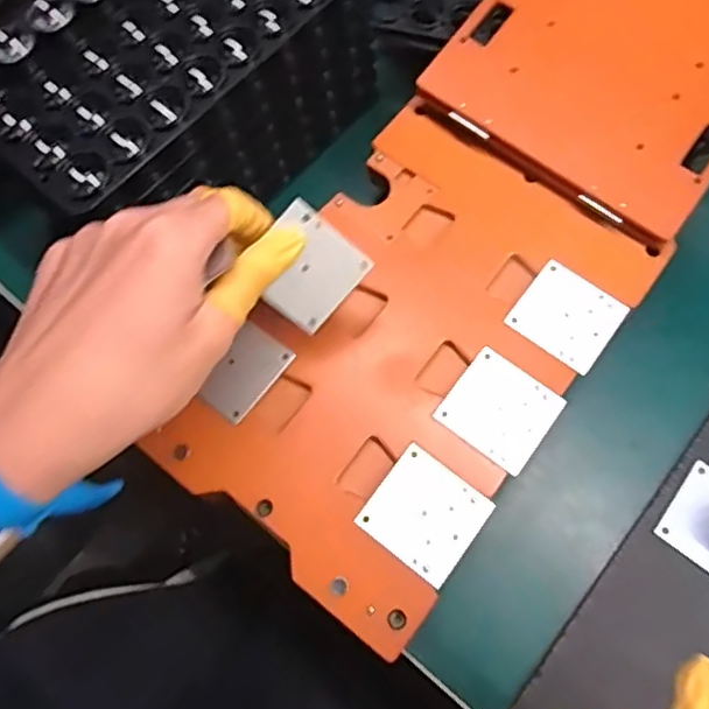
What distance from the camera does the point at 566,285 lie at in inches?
13.67

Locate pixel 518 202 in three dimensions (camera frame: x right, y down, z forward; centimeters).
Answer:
(8.9, -8.3, 36.7)

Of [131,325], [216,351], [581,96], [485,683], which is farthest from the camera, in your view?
[581,96]

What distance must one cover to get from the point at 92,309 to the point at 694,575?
294mm

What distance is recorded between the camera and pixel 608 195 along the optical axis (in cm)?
34.6

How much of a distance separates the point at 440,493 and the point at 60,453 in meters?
0.16

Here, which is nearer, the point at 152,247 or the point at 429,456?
the point at 152,247

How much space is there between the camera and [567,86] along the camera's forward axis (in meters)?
0.36

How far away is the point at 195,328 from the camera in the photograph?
0.901 feet

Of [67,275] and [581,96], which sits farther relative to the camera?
[581,96]

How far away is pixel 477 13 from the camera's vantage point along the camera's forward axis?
37.5 centimetres

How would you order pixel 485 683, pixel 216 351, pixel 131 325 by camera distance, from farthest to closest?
1. pixel 485 683
2. pixel 216 351
3. pixel 131 325

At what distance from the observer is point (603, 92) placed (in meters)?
0.36

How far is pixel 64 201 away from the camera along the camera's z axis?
30.8 cm

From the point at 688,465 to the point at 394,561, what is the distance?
15.6 centimetres

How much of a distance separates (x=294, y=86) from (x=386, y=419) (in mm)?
181

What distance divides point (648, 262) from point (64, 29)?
30.8 centimetres

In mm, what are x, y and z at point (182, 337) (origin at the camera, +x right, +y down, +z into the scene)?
(-65, -7, 268)

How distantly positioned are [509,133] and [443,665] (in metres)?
0.27

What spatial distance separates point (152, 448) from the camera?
0.34 metres

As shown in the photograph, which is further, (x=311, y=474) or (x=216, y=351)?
(x=311, y=474)

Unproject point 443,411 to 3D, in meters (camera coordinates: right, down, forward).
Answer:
(0.043, 0.027, 0.333)

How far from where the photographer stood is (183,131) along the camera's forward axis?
316 millimetres
